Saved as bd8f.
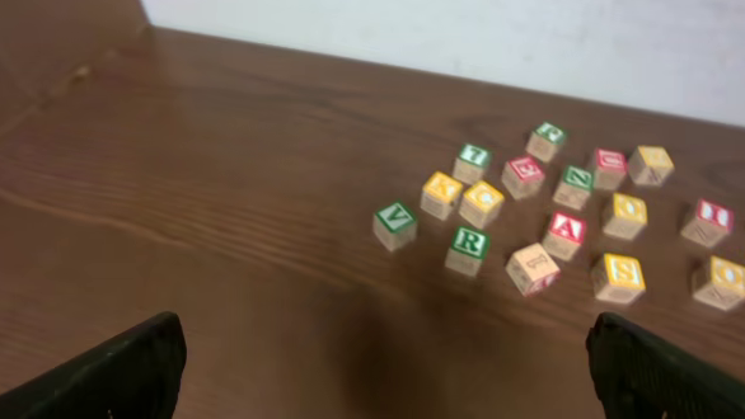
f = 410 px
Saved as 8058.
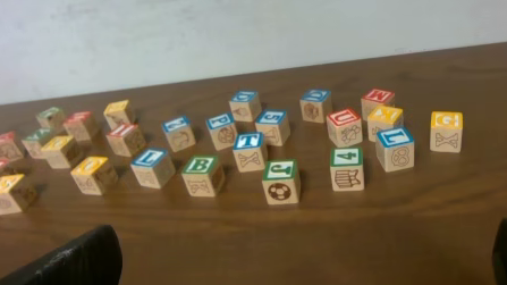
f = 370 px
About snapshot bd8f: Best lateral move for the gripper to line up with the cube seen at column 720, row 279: right.
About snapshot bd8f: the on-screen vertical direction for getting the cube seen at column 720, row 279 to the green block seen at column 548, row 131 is up
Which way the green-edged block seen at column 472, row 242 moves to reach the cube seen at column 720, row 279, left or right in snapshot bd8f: right.
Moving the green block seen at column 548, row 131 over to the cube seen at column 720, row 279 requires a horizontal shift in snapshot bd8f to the right.
